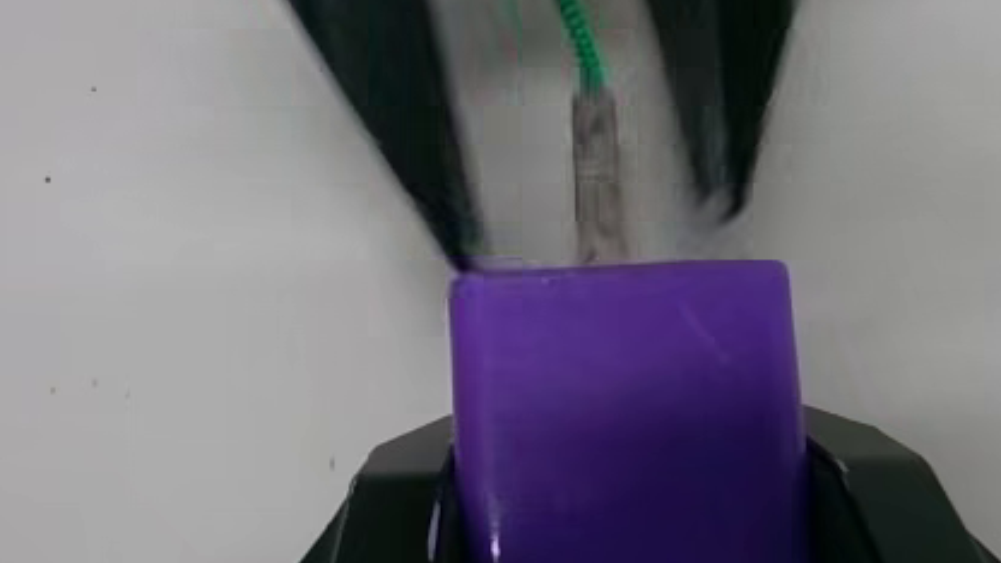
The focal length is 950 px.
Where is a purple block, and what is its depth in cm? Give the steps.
Position in the image: (631, 434)
Opposite edges: (454, 445), (806, 432)
Span in pixels = √((806 - 454)² + (445 - 432)²) = 352 px
Physical span ≈ 2.9 cm
Distance from the camera = focal length × physical span / span in pixels = 950 × 2.9 / 352 = 7.8 cm
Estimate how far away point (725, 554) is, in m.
0.076
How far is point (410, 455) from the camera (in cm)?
8.1
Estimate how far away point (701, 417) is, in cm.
7.7
